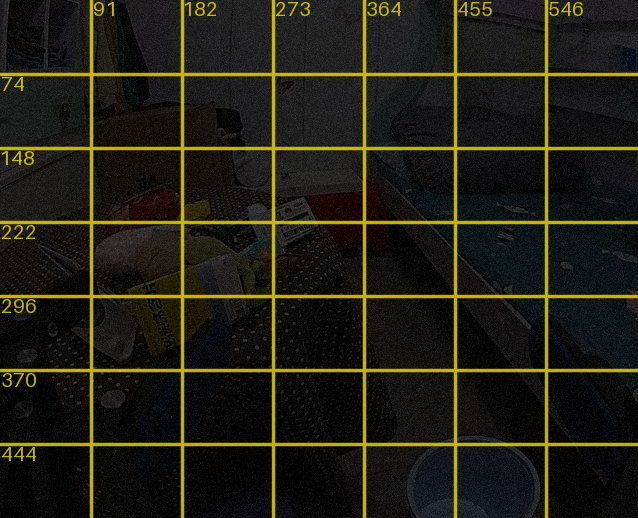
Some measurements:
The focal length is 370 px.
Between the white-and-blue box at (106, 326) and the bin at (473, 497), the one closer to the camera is the white-and-blue box.
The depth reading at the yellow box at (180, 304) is 10.8 in.
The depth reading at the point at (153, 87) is 64.7 in.
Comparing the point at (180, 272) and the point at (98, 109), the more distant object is the point at (98, 109).
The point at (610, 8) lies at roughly 44.7 in from the camera.
